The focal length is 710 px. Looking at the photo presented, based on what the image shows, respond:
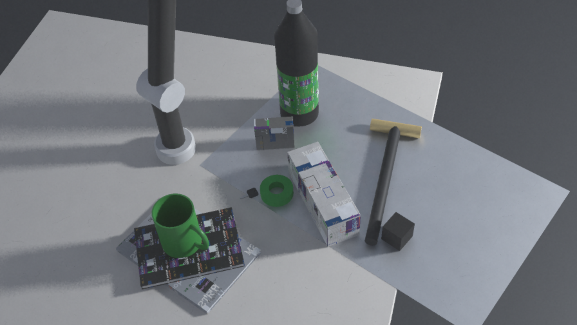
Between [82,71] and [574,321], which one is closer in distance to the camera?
[82,71]

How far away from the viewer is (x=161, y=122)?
1.463 meters

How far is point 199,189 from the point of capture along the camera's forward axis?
1.498 m

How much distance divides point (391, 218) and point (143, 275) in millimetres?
488

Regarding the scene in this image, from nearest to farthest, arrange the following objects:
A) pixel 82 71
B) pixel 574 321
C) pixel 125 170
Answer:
1. pixel 125 170
2. pixel 82 71
3. pixel 574 321

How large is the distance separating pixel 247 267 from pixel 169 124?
13.38 inches

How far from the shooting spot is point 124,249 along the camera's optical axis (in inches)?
55.09

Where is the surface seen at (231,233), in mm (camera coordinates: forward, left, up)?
(1399, 112, -140)

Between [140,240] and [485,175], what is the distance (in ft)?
2.365

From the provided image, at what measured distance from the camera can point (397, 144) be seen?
60.21 inches

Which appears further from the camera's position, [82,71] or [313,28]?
[82,71]

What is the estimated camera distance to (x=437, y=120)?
2440 mm

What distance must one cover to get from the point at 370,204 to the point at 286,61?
1.111 feet

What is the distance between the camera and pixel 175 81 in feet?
4.576

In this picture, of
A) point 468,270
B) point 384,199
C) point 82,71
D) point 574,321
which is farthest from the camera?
point 574,321

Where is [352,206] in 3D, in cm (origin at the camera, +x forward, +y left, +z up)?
(136.7, -12.3, -8.3)

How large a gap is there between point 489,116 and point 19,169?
1.564 metres

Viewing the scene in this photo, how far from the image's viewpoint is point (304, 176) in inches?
55.78

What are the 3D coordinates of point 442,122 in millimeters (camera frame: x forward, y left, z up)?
(2433, -527, 135)

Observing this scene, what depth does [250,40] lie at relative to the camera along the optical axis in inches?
107.93

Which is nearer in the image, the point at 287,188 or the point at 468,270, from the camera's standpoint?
the point at 468,270

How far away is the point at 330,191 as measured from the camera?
4.561 ft

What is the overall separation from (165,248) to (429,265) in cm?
50.6
